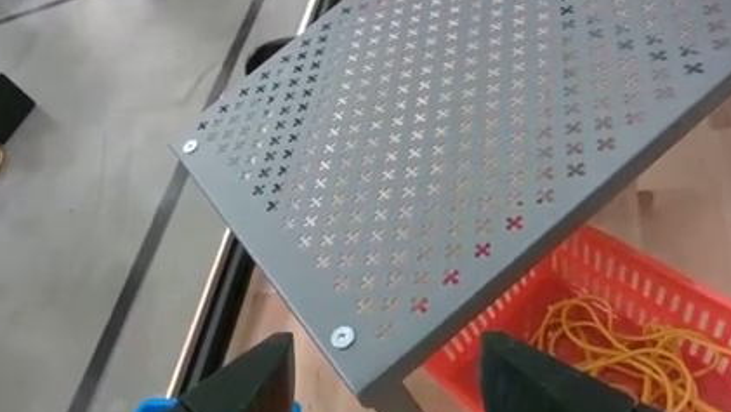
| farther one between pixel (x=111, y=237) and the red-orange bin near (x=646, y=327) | pixel (x=111, y=237) |
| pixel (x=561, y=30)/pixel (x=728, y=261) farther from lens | pixel (x=728, y=261) |
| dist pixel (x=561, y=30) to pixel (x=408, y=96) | 7.3 centimeters |
